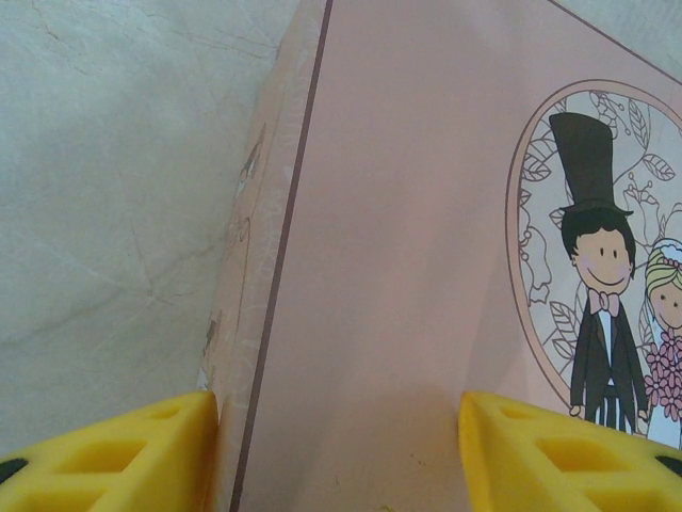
1. How much distance separates the camera from the tabletop located at (107,159)? I need it in cm. Round it. Answer in JSON.
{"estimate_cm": 15}
2. Which one is more in the foreground, the tin located at (426,213) or the surface at (310,494)? Answer in JSON.
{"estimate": "surface at (310,494)"}
3. Say the depth of the surface at (197,49). I need it in cm. Round it. Answer in JSON.
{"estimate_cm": 17}
